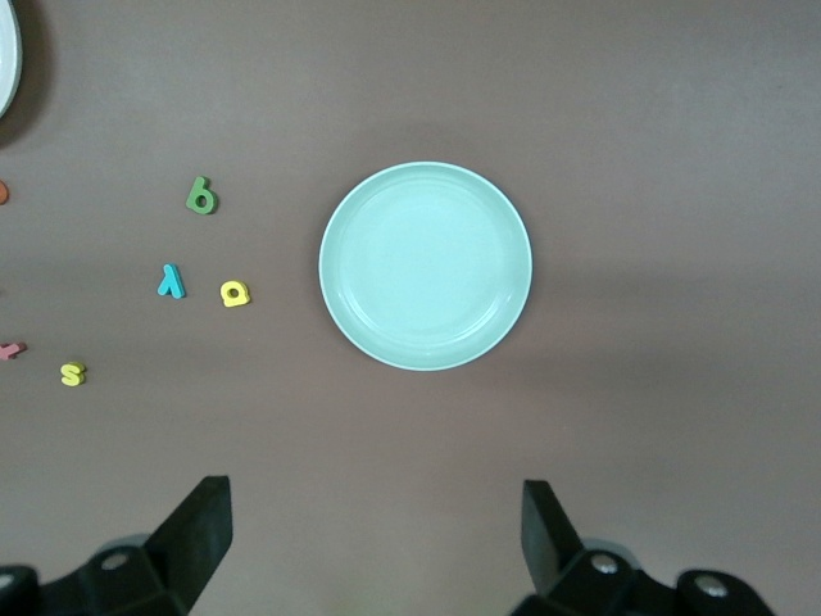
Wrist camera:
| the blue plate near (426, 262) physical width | 19.8 cm. |
